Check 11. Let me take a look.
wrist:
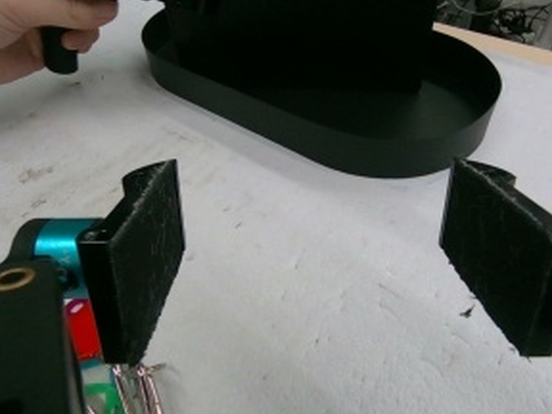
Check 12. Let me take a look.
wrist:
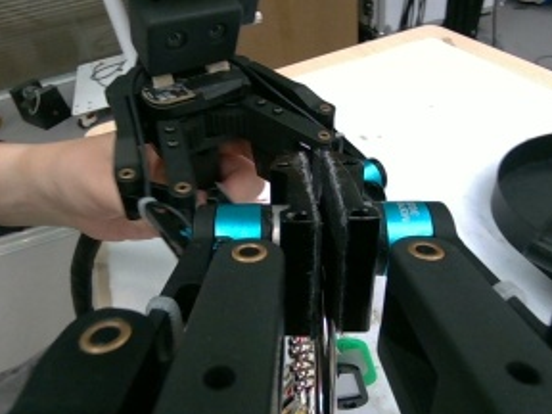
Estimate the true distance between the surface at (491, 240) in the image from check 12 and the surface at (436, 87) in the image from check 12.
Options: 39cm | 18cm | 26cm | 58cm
26cm
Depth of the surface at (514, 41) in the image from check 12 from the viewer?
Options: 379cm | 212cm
212cm
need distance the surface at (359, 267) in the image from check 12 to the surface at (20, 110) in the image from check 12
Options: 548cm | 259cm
259cm
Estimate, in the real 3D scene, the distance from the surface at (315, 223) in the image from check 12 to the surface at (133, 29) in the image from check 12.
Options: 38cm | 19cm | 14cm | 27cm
14cm
